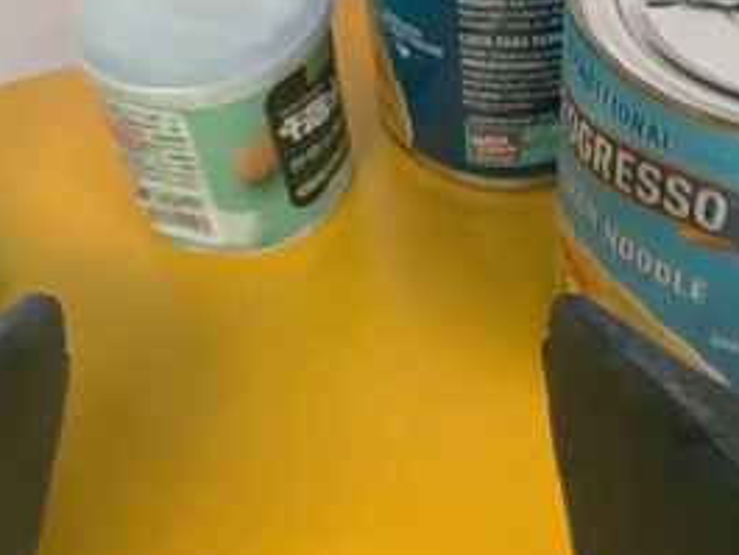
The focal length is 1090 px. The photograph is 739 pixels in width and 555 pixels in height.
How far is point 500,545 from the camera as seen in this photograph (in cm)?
25.1

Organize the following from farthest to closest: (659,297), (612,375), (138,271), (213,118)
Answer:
(138,271)
(213,118)
(659,297)
(612,375)

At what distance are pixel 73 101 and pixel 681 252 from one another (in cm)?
22.1

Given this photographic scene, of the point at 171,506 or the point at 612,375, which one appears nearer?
the point at 612,375

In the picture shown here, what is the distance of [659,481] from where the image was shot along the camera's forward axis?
10.3 cm

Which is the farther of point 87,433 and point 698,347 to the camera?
point 87,433

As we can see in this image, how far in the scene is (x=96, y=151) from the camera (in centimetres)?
33.8

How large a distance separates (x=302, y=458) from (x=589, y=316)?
0.147 meters

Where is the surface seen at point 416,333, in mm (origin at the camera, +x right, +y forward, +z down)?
(12, 287, 14)

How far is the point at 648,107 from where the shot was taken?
0.184 metres

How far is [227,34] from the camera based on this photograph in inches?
10.10

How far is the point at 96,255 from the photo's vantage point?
313mm

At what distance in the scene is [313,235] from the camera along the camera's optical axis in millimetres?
309

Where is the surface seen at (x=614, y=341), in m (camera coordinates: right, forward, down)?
(0.027, 0.124, 0.007)

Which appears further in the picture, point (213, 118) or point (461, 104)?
point (461, 104)

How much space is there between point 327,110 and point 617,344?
0.573 ft

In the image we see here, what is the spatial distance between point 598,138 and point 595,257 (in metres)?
0.033

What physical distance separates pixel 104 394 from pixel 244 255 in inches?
2.14

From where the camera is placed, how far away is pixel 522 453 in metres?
0.264

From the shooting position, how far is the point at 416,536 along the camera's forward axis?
0.834 feet

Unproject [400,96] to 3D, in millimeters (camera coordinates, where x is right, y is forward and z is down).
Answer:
(8, 302, -51)

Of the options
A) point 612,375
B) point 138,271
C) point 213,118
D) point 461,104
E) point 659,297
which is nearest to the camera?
point 612,375

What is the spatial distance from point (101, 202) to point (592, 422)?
0.228 meters
